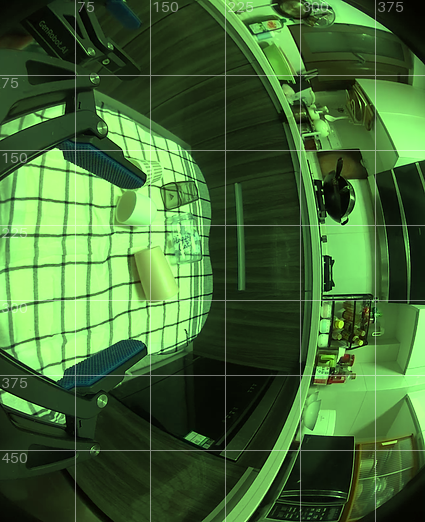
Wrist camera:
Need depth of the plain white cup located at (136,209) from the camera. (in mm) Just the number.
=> 343
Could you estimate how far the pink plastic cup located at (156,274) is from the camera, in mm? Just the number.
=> 390
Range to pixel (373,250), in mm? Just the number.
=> 1016
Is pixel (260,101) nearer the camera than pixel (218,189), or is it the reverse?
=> pixel (260,101)
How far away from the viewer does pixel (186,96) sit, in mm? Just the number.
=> 751
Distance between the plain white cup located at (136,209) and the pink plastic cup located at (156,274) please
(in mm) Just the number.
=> 132
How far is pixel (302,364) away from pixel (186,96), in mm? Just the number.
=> 1446
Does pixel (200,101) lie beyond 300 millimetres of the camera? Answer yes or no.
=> yes
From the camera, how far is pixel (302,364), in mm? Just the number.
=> 797
